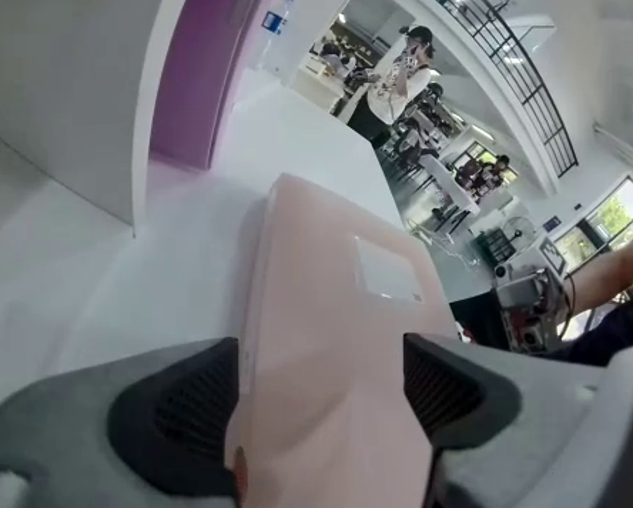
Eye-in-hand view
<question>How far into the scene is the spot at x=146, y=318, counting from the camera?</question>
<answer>About 4.3 inches from the camera.</answer>
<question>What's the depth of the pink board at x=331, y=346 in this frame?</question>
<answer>4.5 inches, roughly.</answer>
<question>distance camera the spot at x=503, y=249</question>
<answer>148.4 inches from the camera.</answer>
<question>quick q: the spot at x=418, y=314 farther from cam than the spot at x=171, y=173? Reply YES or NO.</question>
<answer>NO</answer>
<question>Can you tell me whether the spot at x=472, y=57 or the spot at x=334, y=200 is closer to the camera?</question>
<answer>The closer one is the spot at x=334, y=200.</answer>
